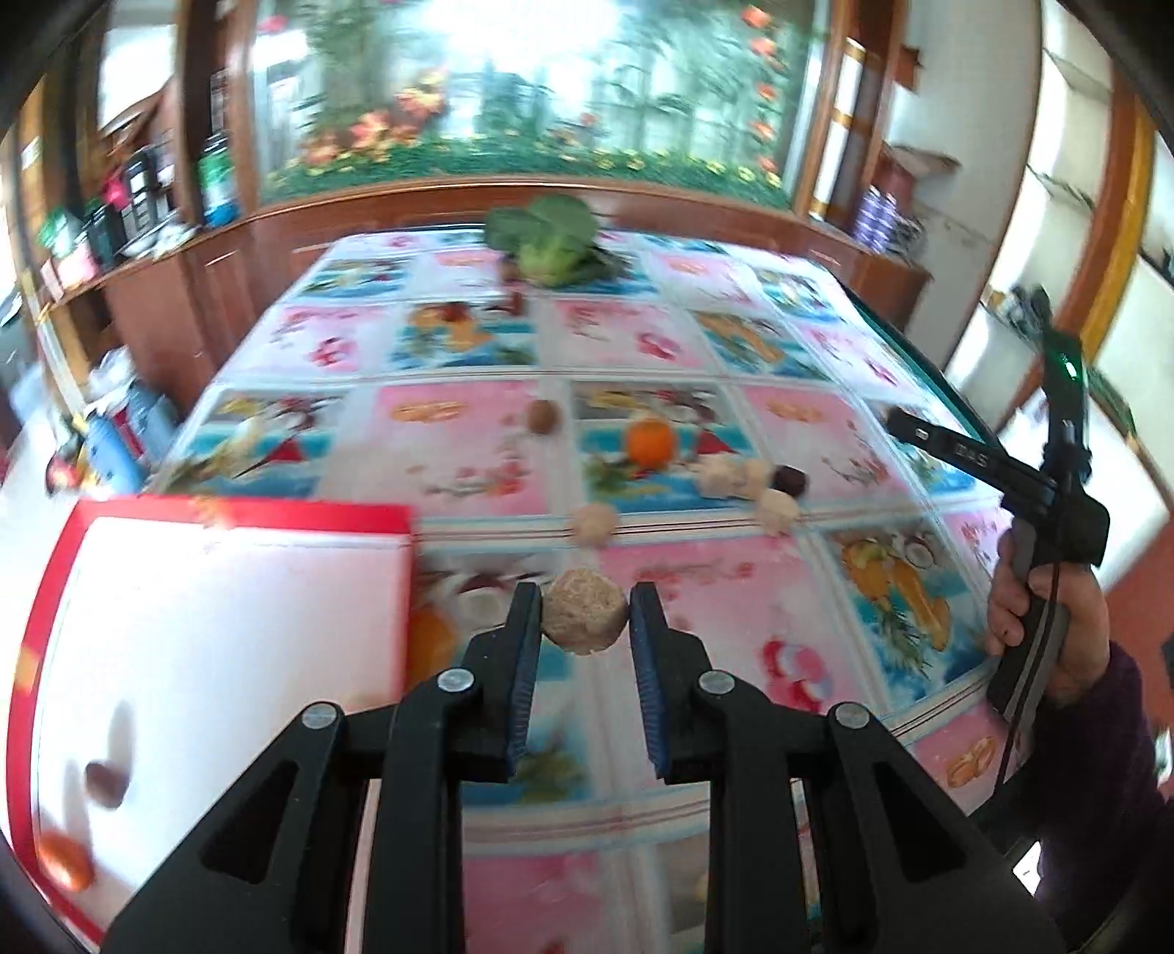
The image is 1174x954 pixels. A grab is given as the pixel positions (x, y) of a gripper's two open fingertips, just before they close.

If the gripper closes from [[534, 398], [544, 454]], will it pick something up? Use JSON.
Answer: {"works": true}

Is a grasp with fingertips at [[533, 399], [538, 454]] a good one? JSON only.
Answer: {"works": true}

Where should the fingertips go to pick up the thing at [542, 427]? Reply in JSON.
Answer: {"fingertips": [[508, 416], [577, 432]]}

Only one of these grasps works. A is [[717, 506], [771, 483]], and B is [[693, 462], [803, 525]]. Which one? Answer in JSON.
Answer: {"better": "B", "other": "slips"}

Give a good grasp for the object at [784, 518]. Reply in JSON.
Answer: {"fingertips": [[698, 463], [798, 531]]}

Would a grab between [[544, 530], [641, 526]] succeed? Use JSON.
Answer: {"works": true}

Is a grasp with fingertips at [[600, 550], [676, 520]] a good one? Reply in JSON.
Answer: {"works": false, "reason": "slips"}

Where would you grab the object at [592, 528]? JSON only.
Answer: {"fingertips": [[554, 520], [634, 536]]}

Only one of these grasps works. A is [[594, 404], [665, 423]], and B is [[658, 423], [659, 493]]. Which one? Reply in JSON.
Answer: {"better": "B", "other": "misses"}

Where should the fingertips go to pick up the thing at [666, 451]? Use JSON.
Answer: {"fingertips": [[609, 443], [687, 462]]}

